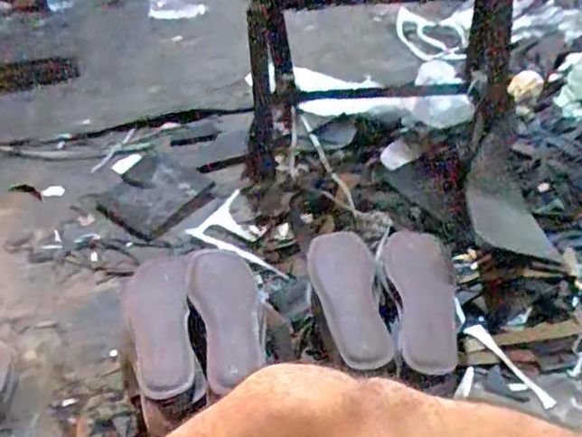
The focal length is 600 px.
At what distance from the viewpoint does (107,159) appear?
1206 mm

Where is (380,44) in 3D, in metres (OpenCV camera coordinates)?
(0.231, -0.451, 1.556)

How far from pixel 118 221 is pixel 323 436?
85.3 cm

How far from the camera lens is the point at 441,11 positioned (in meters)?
1.426

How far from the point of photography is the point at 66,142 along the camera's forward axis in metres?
1.262

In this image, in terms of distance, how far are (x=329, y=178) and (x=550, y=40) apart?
2.218 ft

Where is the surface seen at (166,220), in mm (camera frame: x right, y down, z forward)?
(-226, 4, 1089)

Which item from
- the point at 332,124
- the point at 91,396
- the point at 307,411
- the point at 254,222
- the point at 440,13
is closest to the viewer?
the point at 307,411

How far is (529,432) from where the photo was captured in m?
0.423

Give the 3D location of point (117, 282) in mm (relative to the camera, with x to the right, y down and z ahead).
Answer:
(-276, 101, 950)

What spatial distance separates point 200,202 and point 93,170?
0.271 metres

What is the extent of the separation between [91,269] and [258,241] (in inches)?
11.05

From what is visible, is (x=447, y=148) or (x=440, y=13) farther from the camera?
(x=440, y=13)

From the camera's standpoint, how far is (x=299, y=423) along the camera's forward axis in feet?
0.970

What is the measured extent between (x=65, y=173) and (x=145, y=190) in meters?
0.208

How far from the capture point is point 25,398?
2.611 feet

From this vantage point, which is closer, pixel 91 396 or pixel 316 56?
pixel 91 396

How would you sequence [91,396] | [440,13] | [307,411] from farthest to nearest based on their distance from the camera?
1. [440,13]
2. [91,396]
3. [307,411]

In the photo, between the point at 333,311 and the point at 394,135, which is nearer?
the point at 333,311

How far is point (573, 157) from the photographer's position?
0.997 meters

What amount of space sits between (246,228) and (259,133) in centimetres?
24.9

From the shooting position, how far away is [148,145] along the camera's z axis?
1230 millimetres

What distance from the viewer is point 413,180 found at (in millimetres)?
1012
